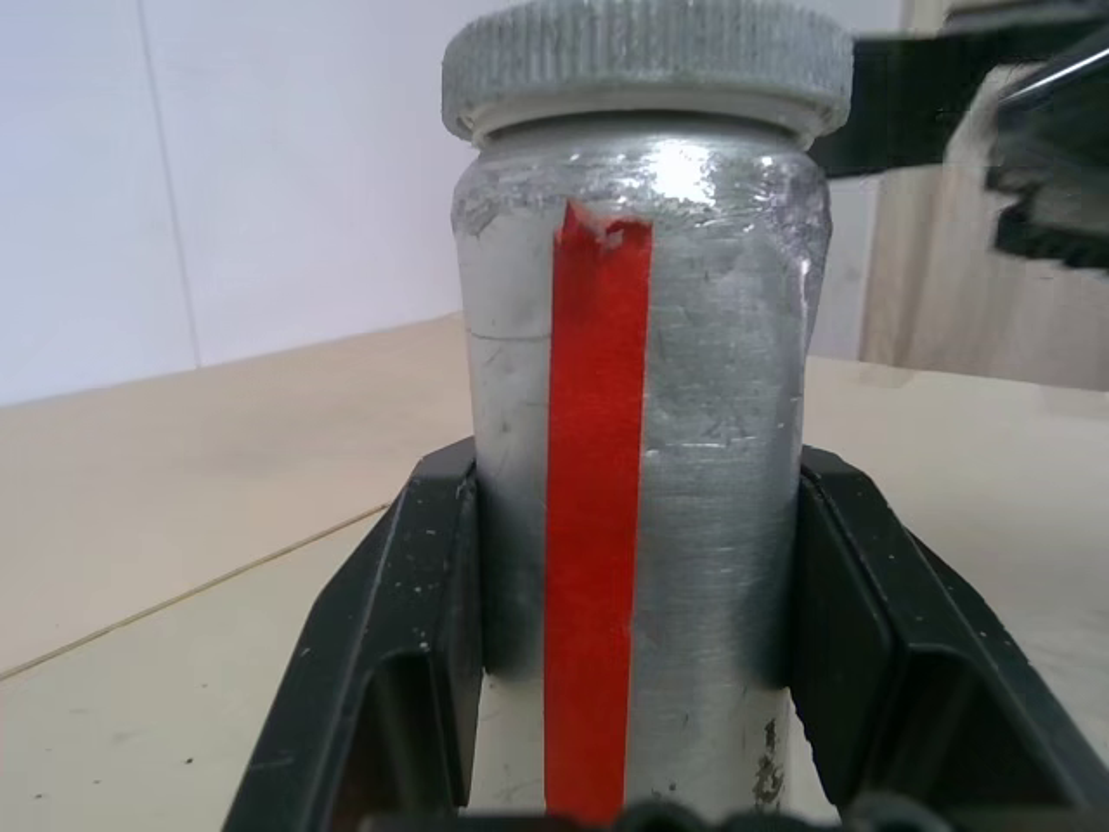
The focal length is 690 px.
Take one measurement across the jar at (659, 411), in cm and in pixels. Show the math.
Physical size ≈ 3.6 cm
Edge pixels: (473, 411), (801, 411)
Apparent size = 801 − 473 = 328 px
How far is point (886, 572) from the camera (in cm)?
6.5
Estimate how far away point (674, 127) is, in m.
0.06
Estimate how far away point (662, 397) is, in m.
0.07
